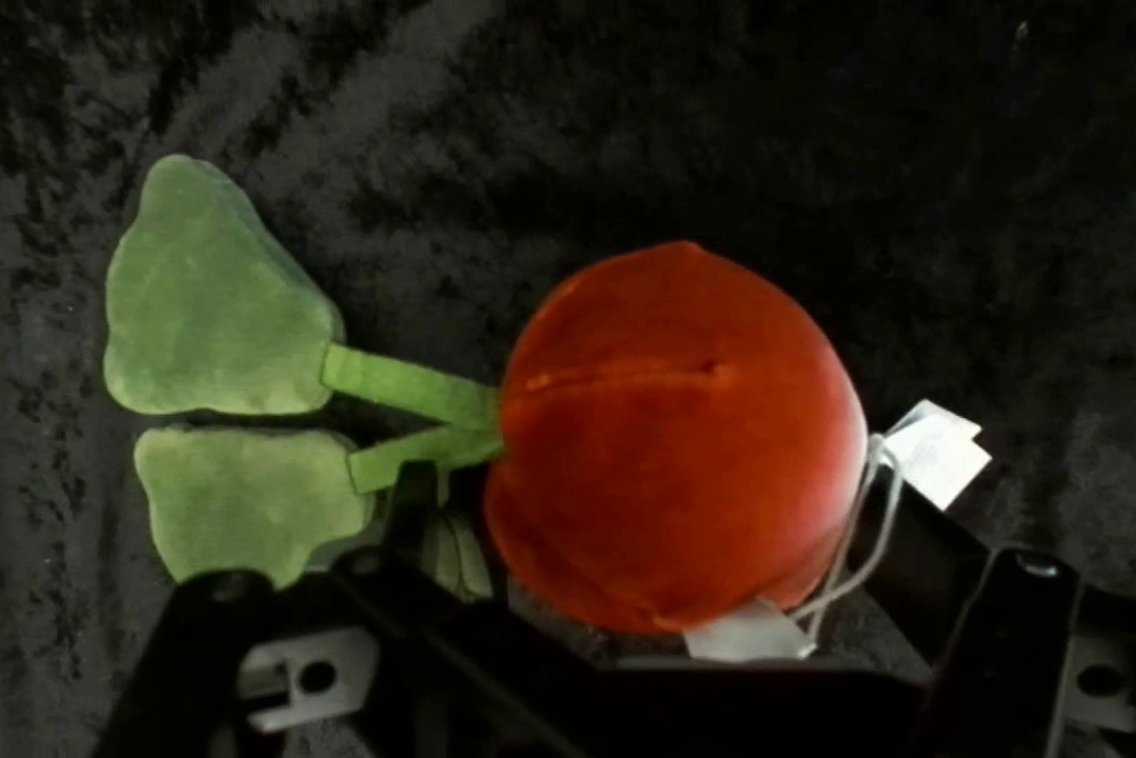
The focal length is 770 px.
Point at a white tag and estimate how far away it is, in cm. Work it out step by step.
Location: (939, 455)
Edge pixels: (902, 417), (972, 480)
Apparent size = √((972 − 902)² + (480 − 417)²) = 94 px
Physical size ≈ 2.4 cm
Distance from the camera = focal length × physical size / apparent size = 770 × 2.4 / 94 = 19.7 cm
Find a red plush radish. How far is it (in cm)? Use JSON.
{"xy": [673, 421], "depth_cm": 13.5}
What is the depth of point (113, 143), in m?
0.21
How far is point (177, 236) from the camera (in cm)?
19.5
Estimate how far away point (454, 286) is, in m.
0.20
